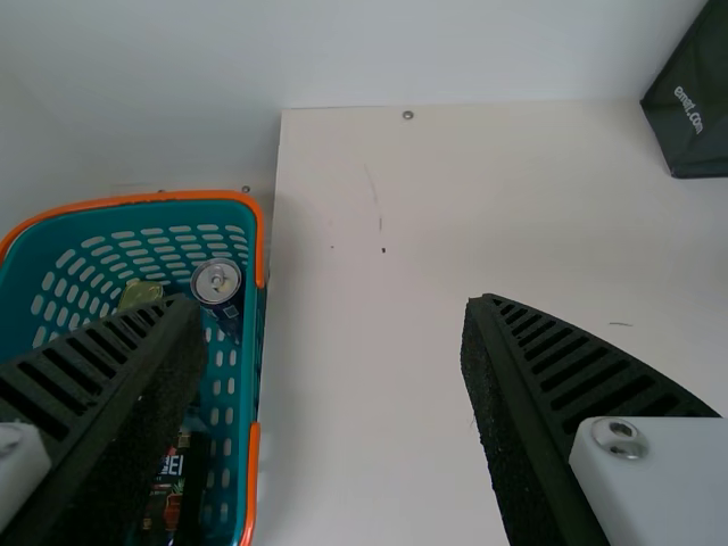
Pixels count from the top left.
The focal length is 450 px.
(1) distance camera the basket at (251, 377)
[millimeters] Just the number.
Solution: 377
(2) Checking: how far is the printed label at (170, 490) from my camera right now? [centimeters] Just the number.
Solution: 45.6
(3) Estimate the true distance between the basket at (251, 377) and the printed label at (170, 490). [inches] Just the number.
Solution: 7.5
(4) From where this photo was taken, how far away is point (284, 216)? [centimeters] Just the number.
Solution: 52.3
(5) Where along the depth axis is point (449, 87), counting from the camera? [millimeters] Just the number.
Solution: 572
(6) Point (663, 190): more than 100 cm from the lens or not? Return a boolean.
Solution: false
